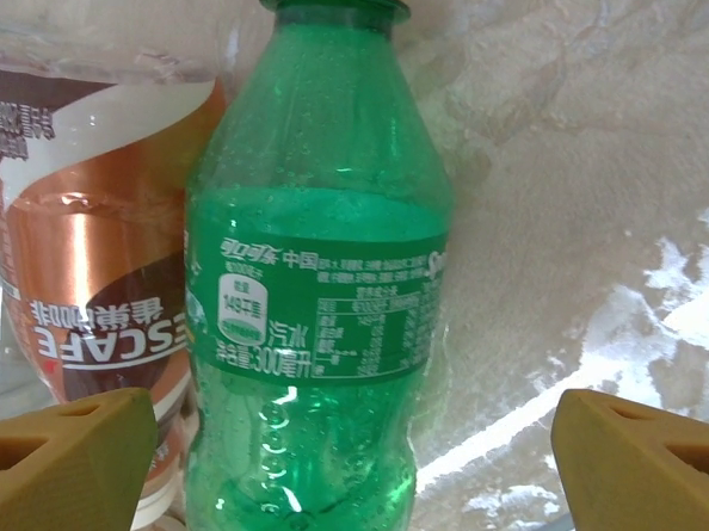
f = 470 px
> To approach the green bottle at pixel [319, 269] from the side away from the copper-brown bottle at pixel [104, 282], do I come in from the right or left, in the camera view?
Right
> If a divider were set up midway between the copper-brown bottle at pixel [104, 282] and the green bottle at pixel [319, 269], which compartment would the copper-brown bottle at pixel [104, 282] end up in, from the camera's view: left or right?
Left
